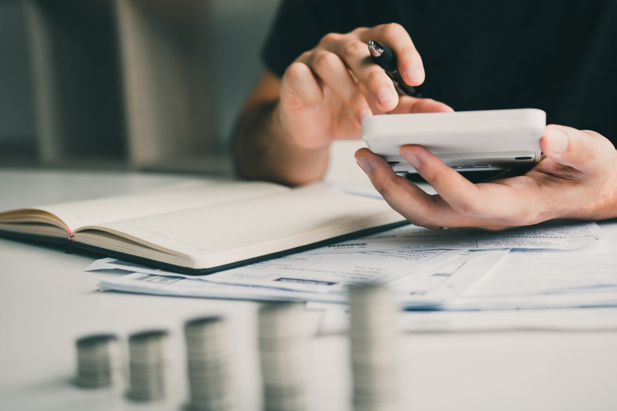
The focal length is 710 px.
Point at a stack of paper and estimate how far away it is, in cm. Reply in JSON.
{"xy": [359, 265], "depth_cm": 43.4}
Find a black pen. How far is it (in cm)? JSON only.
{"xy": [391, 67], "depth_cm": 54.0}
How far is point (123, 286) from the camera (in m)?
0.420
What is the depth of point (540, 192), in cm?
46.2
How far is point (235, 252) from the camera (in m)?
0.442
